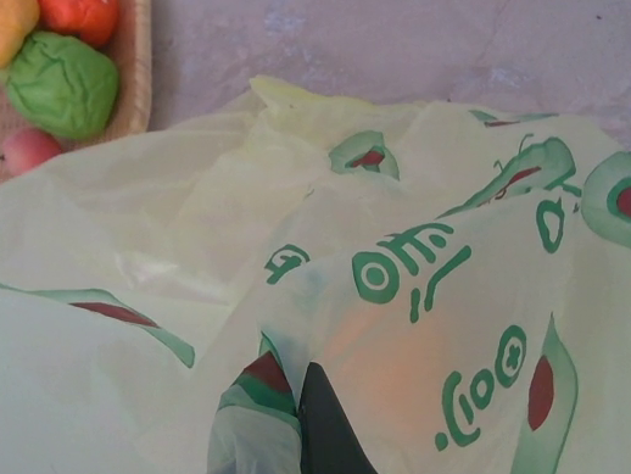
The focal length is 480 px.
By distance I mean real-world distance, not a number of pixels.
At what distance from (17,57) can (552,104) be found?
33.8 cm

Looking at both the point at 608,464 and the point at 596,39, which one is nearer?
the point at 608,464

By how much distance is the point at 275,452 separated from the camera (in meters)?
0.076

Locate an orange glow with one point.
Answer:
[380,382]

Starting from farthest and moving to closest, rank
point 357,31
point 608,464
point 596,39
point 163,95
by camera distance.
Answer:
1. point 163,95
2. point 357,31
3. point 596,39
4. point 608,464

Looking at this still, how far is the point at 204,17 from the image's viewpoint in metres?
0.357

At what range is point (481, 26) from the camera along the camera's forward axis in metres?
0.295

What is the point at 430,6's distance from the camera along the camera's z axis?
30.6cm

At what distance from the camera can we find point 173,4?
0.367 m

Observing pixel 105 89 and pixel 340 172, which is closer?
pixel 340 172

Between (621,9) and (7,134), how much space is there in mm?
447

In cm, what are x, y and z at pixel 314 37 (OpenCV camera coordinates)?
(-0.1, -13.8, 32.8)

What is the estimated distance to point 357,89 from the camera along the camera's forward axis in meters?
0.314

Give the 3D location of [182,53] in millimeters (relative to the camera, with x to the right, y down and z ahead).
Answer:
(-102, -141, 359)

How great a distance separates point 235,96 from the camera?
1.117ft

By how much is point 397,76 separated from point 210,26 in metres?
0.152

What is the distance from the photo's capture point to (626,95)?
267mm
